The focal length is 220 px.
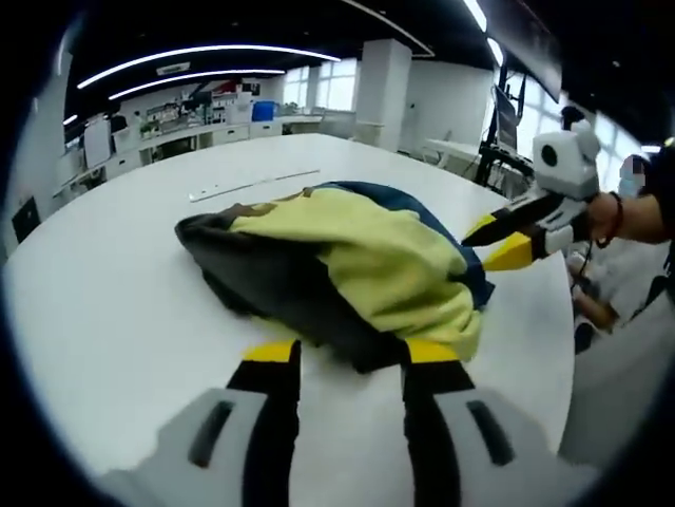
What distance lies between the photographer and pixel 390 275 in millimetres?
147

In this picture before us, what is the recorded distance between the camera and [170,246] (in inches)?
8.58

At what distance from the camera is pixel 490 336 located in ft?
0.52

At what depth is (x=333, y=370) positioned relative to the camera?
0.13m

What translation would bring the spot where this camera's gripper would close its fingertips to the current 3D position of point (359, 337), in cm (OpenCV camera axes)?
(1.1, 0.8, 1.6)

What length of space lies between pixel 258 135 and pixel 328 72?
159.61 inches

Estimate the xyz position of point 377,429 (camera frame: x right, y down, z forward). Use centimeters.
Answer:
(1.8, 10.8, 10.1)

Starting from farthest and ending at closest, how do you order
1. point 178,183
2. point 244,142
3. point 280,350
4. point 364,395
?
point 244,142 > point 178,183 > point 364,395 > point 280,350

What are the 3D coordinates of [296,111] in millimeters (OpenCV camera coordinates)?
(-1108, -3060, 4147)

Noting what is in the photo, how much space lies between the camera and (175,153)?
213.2cm

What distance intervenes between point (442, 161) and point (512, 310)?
237.3 centimetres

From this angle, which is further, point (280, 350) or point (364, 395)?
point (364, 395)

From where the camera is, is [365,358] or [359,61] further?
[359,61]

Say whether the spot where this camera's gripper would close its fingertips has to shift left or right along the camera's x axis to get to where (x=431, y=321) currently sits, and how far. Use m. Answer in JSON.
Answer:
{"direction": "right", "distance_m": 0.061}

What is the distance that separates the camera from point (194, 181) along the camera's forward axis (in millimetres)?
409

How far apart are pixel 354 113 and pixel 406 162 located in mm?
2158

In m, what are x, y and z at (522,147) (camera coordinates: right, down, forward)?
(3.242, -1.892, 2.808)

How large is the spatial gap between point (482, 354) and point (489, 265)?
7.4cm

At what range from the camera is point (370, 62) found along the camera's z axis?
3097 millimetres

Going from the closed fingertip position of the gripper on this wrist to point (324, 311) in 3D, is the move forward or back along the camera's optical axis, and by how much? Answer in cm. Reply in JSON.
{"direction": "forward", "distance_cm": 2.7}

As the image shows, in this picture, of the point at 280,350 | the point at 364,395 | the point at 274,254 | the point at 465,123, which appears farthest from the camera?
the point at 465,123

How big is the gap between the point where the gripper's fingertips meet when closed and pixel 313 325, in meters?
0.03

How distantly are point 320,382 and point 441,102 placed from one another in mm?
4945

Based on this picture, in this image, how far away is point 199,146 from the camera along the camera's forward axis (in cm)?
204.0

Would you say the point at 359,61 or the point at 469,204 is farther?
the point at 359,61

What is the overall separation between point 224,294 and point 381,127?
13.260 feet

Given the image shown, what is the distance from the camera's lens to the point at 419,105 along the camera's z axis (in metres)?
3.82
